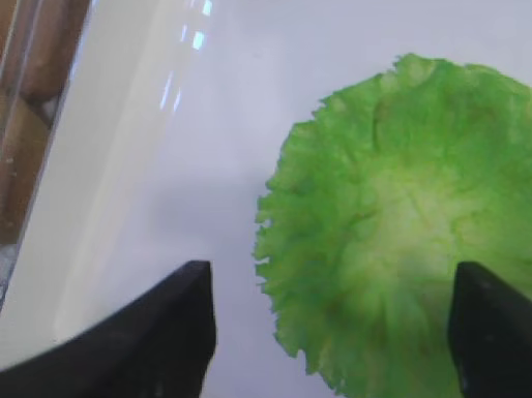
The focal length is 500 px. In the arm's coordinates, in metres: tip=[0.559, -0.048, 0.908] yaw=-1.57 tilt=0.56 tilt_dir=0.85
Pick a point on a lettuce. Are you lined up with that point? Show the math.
Lettuce: pixel (435, 221)
Going straight down, the gripper lands at: (395, 268)
Error right in the picture ≈ 0.013 m
Error up in the picture ≈ 0.016 m
Picture right, in the arm's axes = (cos(yaw), sin(yaw)) = (cos(-1.57), sin(-1.57)) = (0.001, -1.000)
Picture up, in the arm's axes = (-sin(yaw), cos(yaw)) = (1.000, 0.001)
Move = error right · picture right + error up · picture up = 0.013 · (0.001, -1.000) + 0.016 · (1.000, 0.001) = (0.016, -0.013) m
Target = tip + move = (0.559, -0.048) + (0.016, -0.013) = (0.575, -0.061) m
Length of the move = √(0.016² + (-0.013)²) = 0.021 m
Lined up (within 0.02 m)? 0.021 ≥ 0.02, so no
